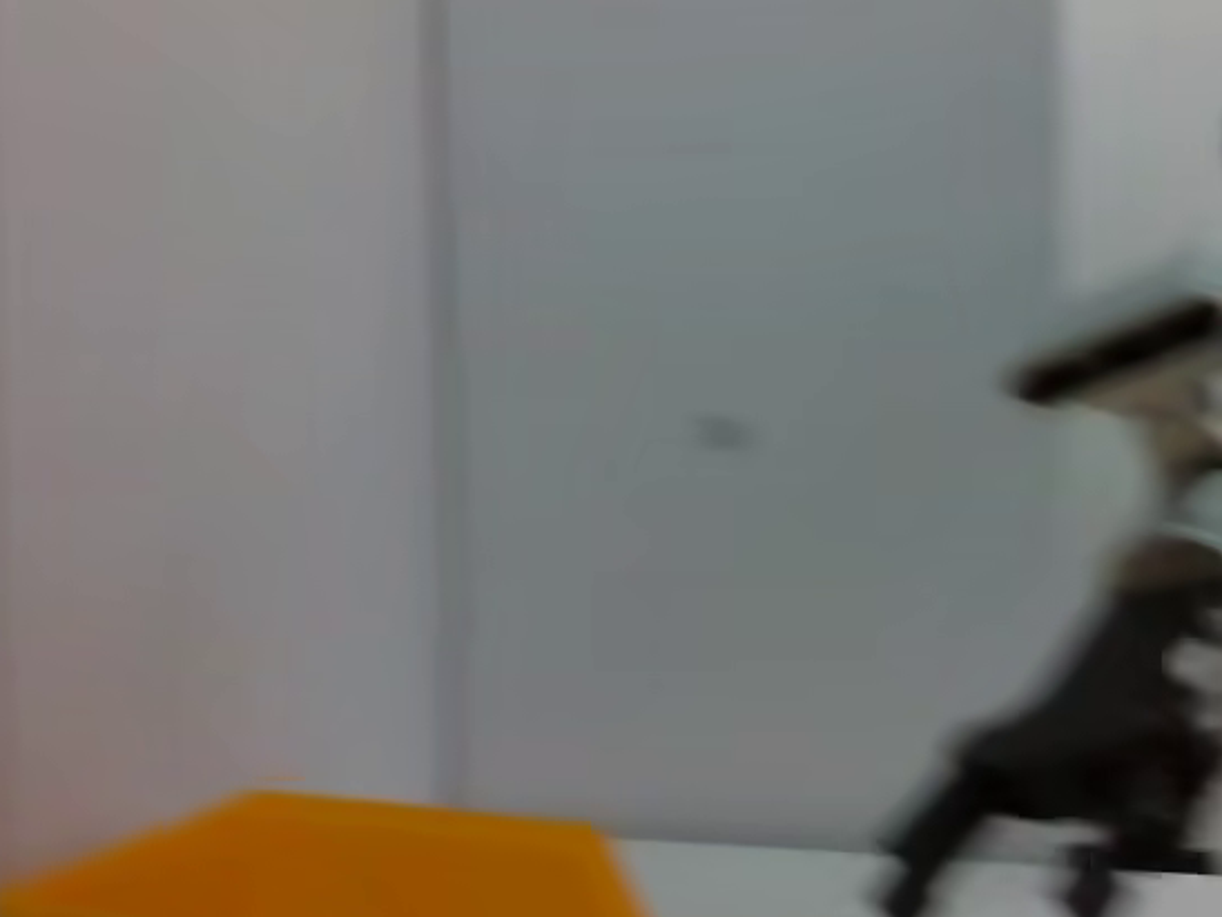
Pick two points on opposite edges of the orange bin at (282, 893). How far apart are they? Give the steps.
Real span ≈ 23.1 cm
Edges: (7, 894), (629, 894)
Span in pixels = 629 - 7 = 622 px
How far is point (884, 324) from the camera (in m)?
0.83
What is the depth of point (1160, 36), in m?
2.15
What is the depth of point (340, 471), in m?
0.80
